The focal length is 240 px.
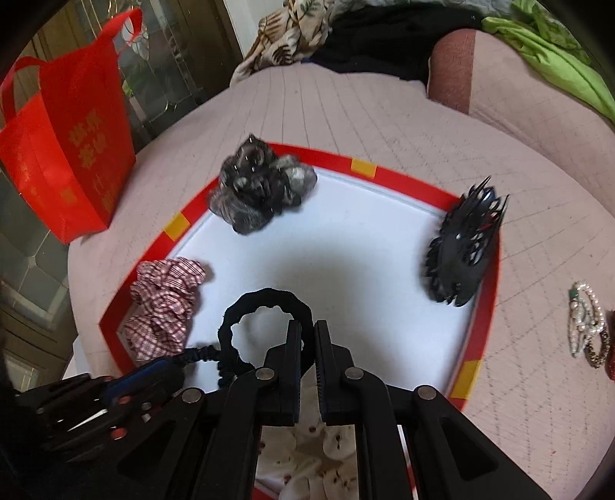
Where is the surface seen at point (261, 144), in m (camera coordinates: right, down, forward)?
(-0.039, -0.111, 0.194)

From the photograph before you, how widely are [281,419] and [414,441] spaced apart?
0.143 feet

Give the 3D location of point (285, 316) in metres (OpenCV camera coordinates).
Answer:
(-0.012, 0.034, 0.157)

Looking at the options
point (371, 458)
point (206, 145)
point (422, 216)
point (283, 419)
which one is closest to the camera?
point (371, 458)

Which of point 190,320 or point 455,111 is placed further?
point 455,111

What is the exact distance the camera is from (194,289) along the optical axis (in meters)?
0.175

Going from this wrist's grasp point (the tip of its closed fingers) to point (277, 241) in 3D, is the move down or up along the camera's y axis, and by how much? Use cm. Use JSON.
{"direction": "up", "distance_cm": 5.6}

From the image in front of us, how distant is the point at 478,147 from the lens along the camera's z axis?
0.779 ft

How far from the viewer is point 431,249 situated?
156 millimetres

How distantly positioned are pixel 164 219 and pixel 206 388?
209 mm

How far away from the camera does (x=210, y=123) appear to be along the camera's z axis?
1.295 ft

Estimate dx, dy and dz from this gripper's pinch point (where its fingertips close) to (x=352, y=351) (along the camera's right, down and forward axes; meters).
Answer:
(0.030, 0.018, 0.011)

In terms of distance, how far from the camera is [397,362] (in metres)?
0.131

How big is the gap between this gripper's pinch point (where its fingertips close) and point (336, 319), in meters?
0.031

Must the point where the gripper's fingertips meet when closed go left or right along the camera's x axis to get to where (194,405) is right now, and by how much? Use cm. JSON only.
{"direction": "left", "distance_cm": 3.5}

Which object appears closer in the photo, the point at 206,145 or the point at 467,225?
the point at 467,225

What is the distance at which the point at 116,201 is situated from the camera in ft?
0.987

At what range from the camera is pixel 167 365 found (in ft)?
0.402

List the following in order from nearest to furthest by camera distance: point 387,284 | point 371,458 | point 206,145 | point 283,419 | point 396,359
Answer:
point 371,458
point 283,419
point 396,359
point 387,284
point 206,145

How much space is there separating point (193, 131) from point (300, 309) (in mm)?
460

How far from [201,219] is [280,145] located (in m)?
0.113

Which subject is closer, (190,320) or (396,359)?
(396,359)

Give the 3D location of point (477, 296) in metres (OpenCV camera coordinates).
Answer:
(0.127, 0.022, 0.138)

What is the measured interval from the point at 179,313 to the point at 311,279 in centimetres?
9.7

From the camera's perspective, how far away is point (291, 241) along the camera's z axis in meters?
0.189

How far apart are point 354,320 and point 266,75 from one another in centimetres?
68.0

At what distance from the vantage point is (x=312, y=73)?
43.1cm
